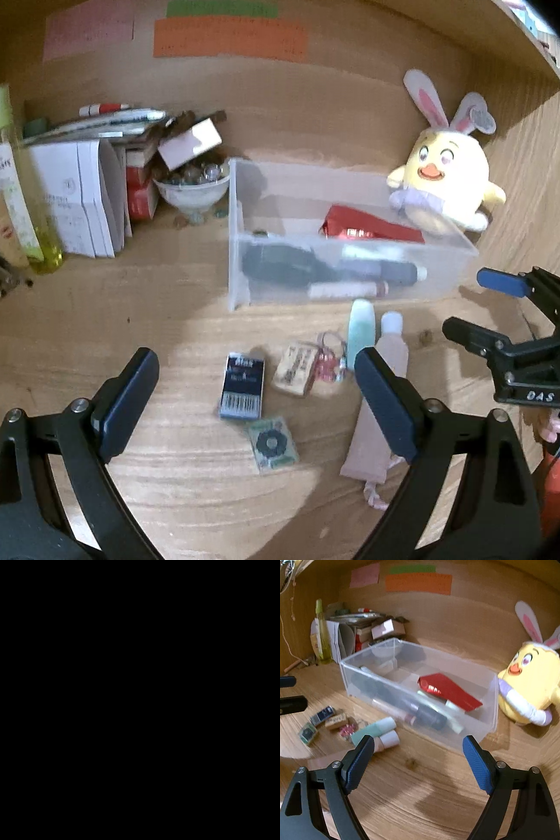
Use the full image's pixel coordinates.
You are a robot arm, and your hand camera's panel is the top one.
**Question:** For this image, is the camera closer to the green packet located at 273,444 or not, when compared with the table located at 64,311? Return a boolean.
**Answer:** True

**Question:** From the camera's point of view, is the stamp block located at 296,372 or the teal tube located at 360,332 farther away?
**Answer:** The teal tube

**Question:** Range to the dark packet located at 242,385? Use cm.
**Answer:** 17.0 centimetres

**Question:** From where this photo was taken, how far away is the bin located at 344,258? Use cm.
**Answer:** 20.5 centimetres

**Question:** What's the distance to the spot at pixel 210,55 from the camera position? Use cm.
**Answer:** 24.6 centimetres

**Question:** Compute the norm of the vector from the table located at 64,311 to the green packet located at 273,444. Use cm.
**Answer:** 21.9 centimetres

**Question:** For this image, determine the depth of the spot at pixel 306,311. Use cm.
**Answer:** 23.8 centimetres

